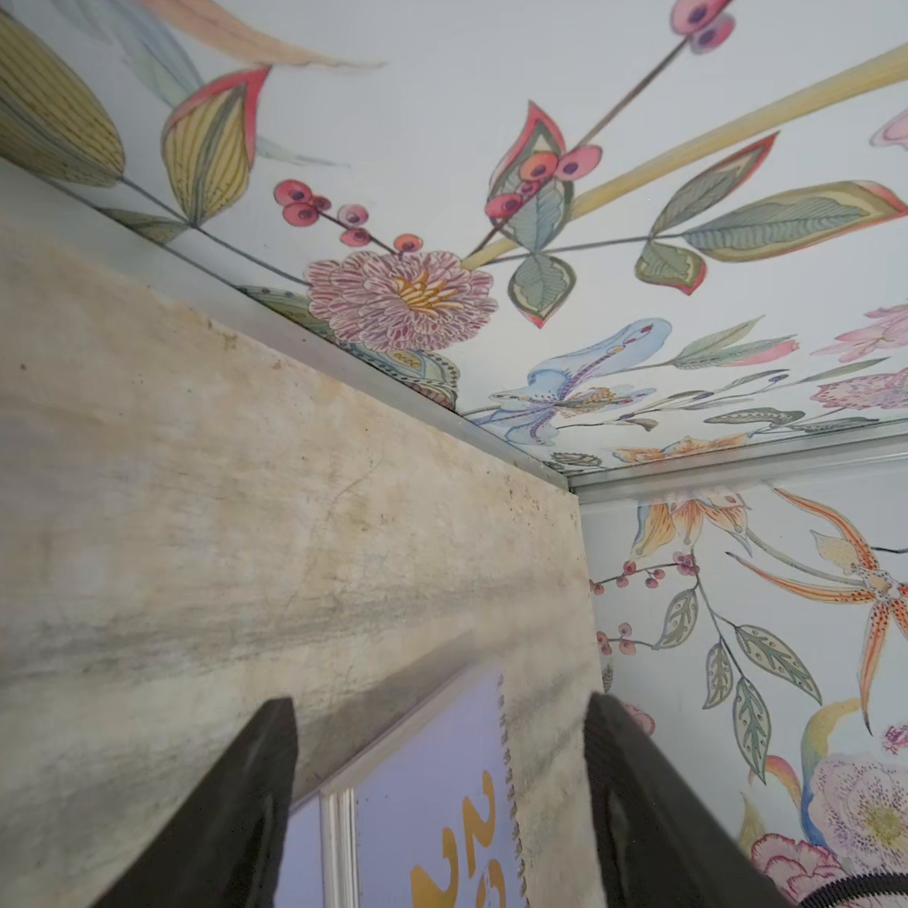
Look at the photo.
Q: How far forward along the approach axis does the lilac cover at 422,782 sit relative to the gripper's fingertips?
A: 60 mm
Q: Determine, in the wrist camera frame, whether the TCP must shift up or down to point straight at the lilac cover at 422,782.
A: down
Q: Where does the lilac cover at 422,782 sit laterally compared with the fingertips?
A: left 8 mm
